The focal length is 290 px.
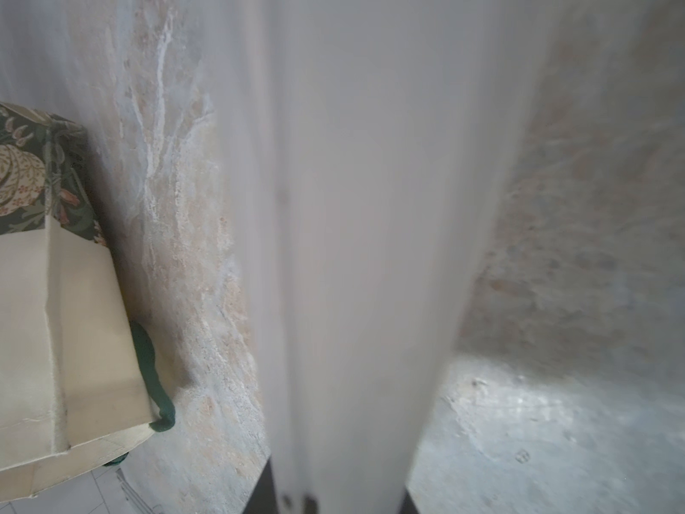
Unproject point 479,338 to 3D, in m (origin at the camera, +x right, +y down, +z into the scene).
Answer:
(0.047, 0.026, 0.101)

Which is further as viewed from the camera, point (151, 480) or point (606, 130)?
point (151, 480)

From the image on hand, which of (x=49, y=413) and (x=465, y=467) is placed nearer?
(x=465, y=467)

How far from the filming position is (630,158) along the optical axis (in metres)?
0.07

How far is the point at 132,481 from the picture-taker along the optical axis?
22.82 inches

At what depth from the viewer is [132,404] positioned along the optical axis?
21.4 centimetres

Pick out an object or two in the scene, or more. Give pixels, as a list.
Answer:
- translucent white pencil case (365, 223)

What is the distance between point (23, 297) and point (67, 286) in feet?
0.08

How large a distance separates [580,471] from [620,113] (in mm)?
99

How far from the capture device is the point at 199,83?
5.84 inches

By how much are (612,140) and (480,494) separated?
0.12 metres

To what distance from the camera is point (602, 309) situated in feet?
0.27

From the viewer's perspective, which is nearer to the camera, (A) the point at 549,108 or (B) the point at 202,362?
(A) the point at 549,108

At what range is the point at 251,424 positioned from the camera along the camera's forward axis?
0.21 m

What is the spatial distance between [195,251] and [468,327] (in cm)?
17.2

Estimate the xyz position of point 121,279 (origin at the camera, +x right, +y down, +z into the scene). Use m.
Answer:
(-0.228, 0.022, 0.285)

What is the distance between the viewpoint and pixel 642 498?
86 mm

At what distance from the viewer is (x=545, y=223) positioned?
0.274 ft
